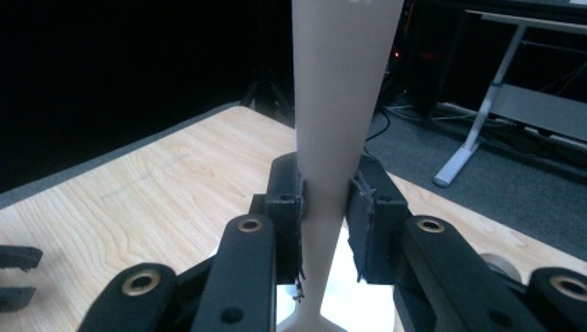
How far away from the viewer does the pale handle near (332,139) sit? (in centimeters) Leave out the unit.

8

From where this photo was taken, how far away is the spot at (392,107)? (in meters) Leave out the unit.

2.04

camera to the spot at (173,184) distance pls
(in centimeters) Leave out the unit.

47

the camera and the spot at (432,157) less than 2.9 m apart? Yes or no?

yes

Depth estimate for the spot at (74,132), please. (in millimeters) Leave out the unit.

1203

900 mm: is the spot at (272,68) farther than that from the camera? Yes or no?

yes

